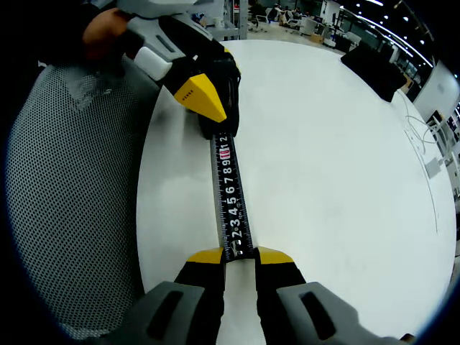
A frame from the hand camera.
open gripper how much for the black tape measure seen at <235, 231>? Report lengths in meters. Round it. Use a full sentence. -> Side to side, the width of the black tape measure seen at <235, 231> is about 0.02 meters.
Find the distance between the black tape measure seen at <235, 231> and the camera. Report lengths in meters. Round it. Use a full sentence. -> The camera is separated from the black tape measure seen at <235, 231> by 0.12 meters.
